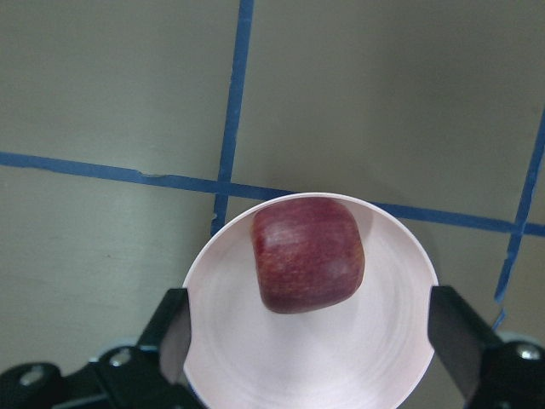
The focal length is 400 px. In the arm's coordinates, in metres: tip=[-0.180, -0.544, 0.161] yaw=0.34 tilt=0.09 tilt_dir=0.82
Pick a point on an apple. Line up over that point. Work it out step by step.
Apple: pixel (309, 255)
Spot straight below the gripper: (292, 251)
Gap right in the picture ≈ 0.010 m
Gap up in the picture ≈ -0.002 m
Picture right, in the arm's axes = (cos(yaw), sin(yaw)) = (cos(0.34), sin(0.34)) = (0.943, 0.333)
Picture up, in the arm's axes = (-sin(yaw), cos(yaw)) = (-0.333, 0.943)
Move = gap right × picture right + gap up × picture up = 0.010 × (0.943, 0.333) + (-0.002) × (-0.333, 0.943) = (0.010, 0.001) m
Target = tip + move = (-0.180, -0.544) + (0.010, 0.001) = (-0.170, -0.543) m
Distance to move = √(0.010² + 0.001²) = 0.010 m
Lined up before moving (within 0.02 m)? 0.010 < 0.02, so yes
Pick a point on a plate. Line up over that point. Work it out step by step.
Plate: pixel (358, 353)
Spot straight below the gripper: (292, 251)
Gap right in the picture ≈ 0.060 m
Gap up in the picture ≈ -0.110 m
Picture right, in the arm's axes = (cos(yaw), sin(yaw)) = (cos(0.34), sin(0.34)) = (0.943, 0.333)
Picture up, in the arm's axes = (-sin(yaw), cos(yaw)) = (-0.333, 0.943)
Move = gap right × picture right + gap up × picture up = 0.060 × (0.943, 0.333) + (-0.110) × (-0.333, 0.943) = (0.093, -0.084) m
Target = tip + move = (-0.180, -0.544) + (0.093, -0.084) = (-0.087, -0.628) m
Distance to move = √(0.093² + (-0.084)²) = 0.125 m
Lined up before moving (within 0.02 m)? 0.125 ≥ 0.02, so no
